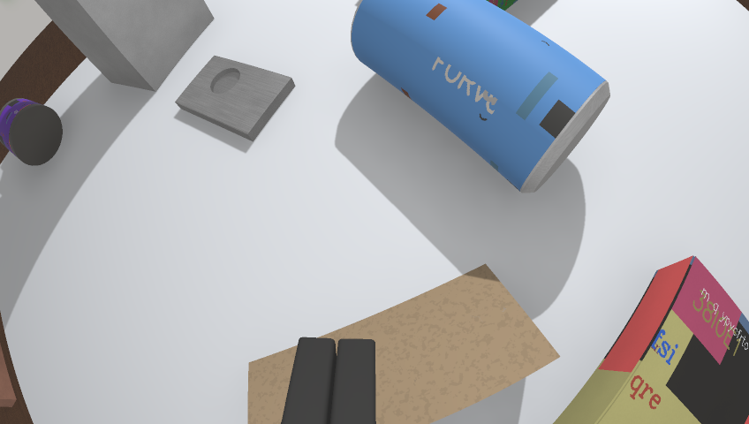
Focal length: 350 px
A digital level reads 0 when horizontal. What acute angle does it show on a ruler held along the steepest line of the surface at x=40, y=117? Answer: Roughly 90°.
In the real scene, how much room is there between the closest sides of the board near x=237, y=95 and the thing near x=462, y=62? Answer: Roughly 46 millimetres.
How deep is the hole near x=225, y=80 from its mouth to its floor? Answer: Roughly 4 millimetres.
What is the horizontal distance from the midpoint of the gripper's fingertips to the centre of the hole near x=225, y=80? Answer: Roughly 187 millimetres.
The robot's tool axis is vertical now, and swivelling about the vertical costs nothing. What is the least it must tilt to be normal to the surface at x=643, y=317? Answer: Roughly 90°.
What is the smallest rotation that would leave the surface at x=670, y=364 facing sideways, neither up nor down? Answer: Roughly 90°.
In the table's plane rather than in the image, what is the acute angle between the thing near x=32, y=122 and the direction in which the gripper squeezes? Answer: Roughly 21°.
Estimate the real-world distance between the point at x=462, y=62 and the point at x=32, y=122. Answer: Roughly 343 millimetres.
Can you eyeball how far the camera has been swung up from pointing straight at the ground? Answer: Roughly 22°.
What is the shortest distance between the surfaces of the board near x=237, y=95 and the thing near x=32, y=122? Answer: Roughly 151 millimetres.
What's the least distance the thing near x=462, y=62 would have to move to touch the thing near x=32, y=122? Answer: Roughly 282 millimetres.
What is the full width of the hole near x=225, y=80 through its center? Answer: Roughly 23 millimetres.
